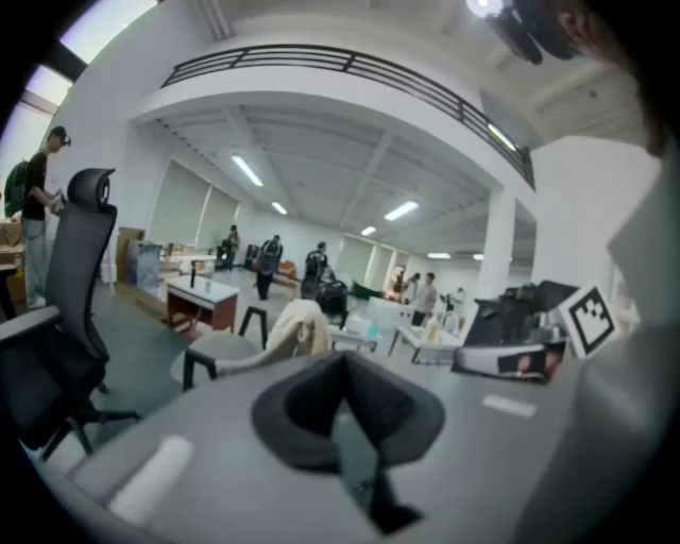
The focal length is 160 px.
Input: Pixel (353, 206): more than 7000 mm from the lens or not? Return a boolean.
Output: false
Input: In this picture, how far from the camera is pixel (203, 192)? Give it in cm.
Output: about 316.4 cm
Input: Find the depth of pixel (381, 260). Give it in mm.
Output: about 5775 mm
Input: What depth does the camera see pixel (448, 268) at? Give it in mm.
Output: about 5502 mm
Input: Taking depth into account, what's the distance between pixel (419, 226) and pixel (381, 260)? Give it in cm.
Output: about 188.9 cm
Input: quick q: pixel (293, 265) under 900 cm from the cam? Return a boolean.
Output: true
